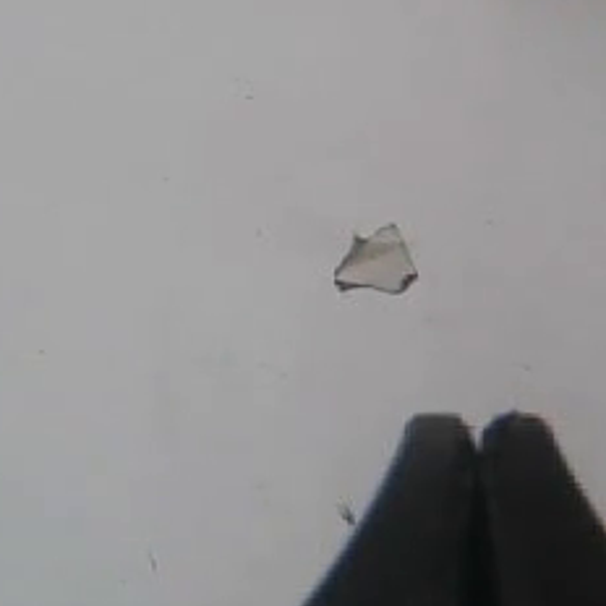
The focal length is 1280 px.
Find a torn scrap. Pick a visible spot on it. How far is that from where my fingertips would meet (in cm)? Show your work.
Where the fingertips would meet: pixel (476, 509), depth ≈ 12.0 cm
Torn scrap: pixel (377, 262), depth ≈ 33.3 cm
Forward = object depth − fingertip depth = 33.3 − 12.0 = 21.3 cm
Right of the fingertips ≈ -2.3 cm
Down from the fingertips ≈ -0.7 cm
Straight-line distance = √(forward² + right² + down²) = √(21.3² + (-2.3)² + (-0.7)²) = 21.4 cm
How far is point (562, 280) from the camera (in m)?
0.339
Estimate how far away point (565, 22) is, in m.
0.407
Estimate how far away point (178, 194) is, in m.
0.339
